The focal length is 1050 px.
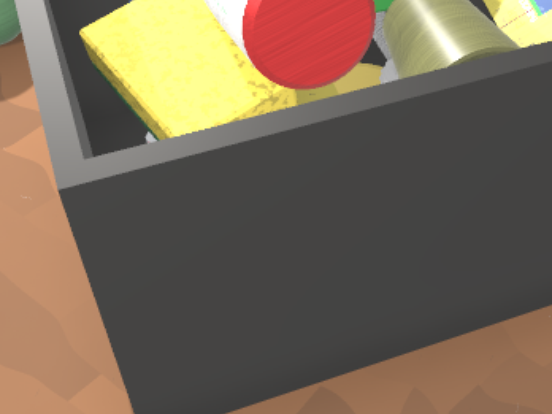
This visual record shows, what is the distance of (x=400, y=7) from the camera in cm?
57.2

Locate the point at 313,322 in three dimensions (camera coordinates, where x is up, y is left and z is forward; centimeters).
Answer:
(-6.2, -2.0, 56.7)

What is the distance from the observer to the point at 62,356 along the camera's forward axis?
0.642m

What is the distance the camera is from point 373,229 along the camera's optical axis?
0.519 meters

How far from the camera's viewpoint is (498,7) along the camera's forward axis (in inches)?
24.32

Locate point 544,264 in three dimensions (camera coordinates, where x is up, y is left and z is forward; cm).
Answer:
(-3.4, -15.5, 59.8)

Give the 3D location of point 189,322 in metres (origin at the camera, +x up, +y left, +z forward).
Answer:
(-0.057, 0.042, 0.531)

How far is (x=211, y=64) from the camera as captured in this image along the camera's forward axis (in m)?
0.534

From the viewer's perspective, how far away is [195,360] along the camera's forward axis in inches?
22.01

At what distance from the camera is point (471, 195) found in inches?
20.60

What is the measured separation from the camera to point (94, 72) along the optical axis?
2.366ft

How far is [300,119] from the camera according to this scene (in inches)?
17.65
